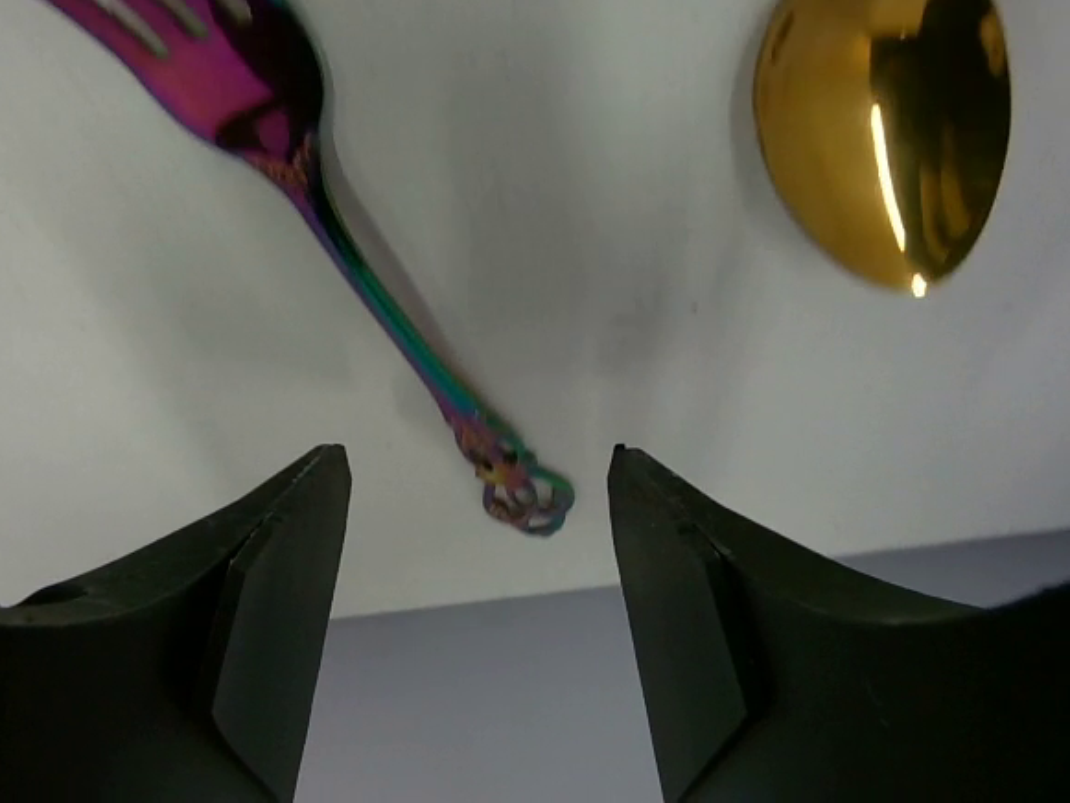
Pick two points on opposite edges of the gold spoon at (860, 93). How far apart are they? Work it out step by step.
Real size ≈ 3.8 cm
Endpoints: (760, 60), (1006, 143)
Size in pixels = sqrt((1006 - 760)^2 + (143 - 60)^2) = 260 px
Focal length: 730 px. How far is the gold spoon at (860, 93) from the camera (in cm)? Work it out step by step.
Depth = focal length * real size / size in pixels = 730 * 3.8 / 260 = 10.7 cm
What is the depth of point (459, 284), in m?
0.148
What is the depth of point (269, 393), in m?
0.172
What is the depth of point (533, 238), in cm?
13.9
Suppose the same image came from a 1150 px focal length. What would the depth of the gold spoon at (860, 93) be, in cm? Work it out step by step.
Depth = focal length * real size / size in pixels = 1150 * 3.8 / 260 = 16.8 cm
